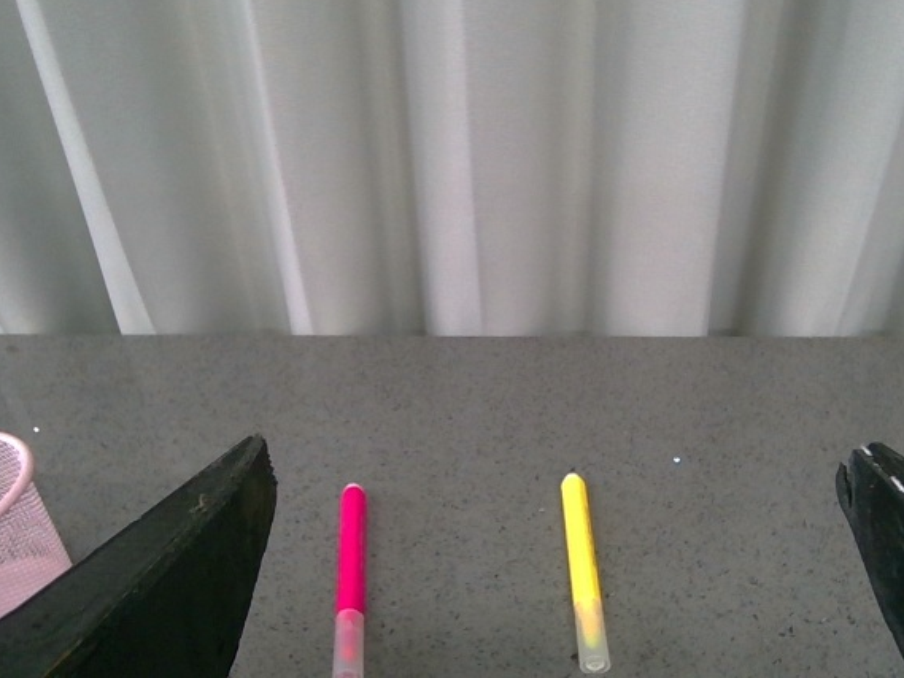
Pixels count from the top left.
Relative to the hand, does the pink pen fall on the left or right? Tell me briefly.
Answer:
Should be left.
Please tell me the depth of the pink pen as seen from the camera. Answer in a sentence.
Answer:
It's roughly 12.3 in from the lens.
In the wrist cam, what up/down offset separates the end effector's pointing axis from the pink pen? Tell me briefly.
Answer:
Estimate: 9.4 in down.
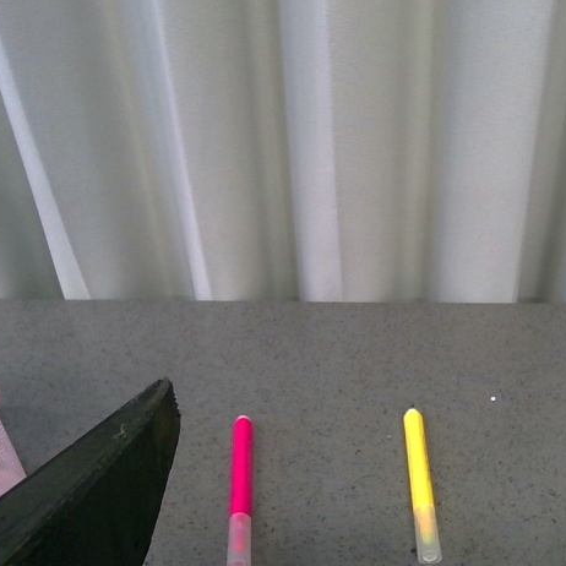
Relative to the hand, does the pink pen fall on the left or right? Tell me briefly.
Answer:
Should be left.
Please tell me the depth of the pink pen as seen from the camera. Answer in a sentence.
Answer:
It's roughly 15.1 in from the lens.
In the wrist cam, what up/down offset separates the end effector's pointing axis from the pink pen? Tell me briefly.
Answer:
Estimate: 9.3 in down.
